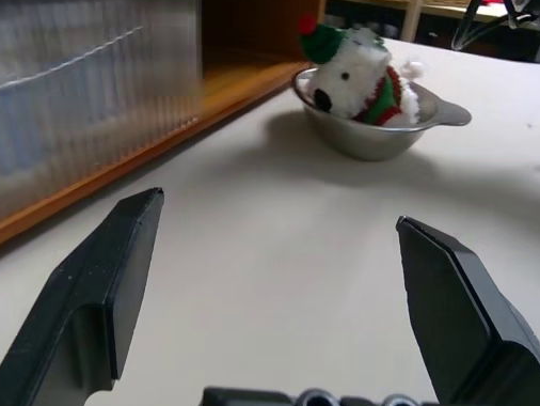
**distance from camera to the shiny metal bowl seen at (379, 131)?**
Its depth is about 12.7 in.

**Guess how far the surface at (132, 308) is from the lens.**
Close to 3.2 in.

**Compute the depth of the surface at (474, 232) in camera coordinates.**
Depth: 11.3 in.

